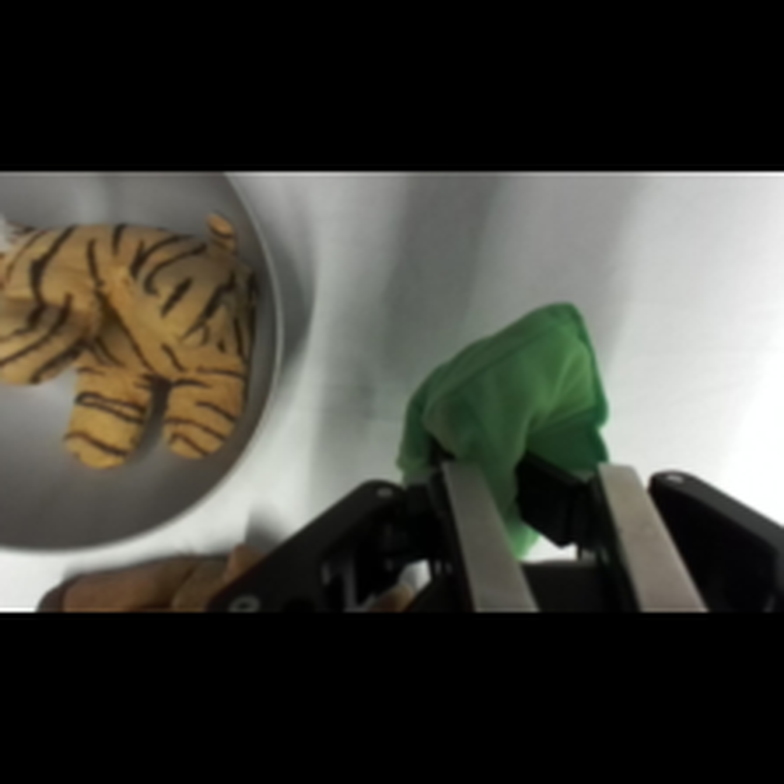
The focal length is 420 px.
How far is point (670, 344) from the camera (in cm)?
21.3
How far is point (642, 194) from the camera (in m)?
0.196
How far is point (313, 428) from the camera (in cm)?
21.2
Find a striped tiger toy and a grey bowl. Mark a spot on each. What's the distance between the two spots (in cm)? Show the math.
Striped tiger toy: pixel (155, 323), depth: about 12.2 cm
Grey bowl: pixel (47, 498), depth: about 17.2 cm
Gap in the image plane: about 9.5 cm
Depth gap = 17.2 - 12.2 = 5.0 cm
Straight-line distance = sqrt(gap in the image plane^2 + depth gap^2) = sqrt(9.5^2 + 5.0^2) = 10.7 cm
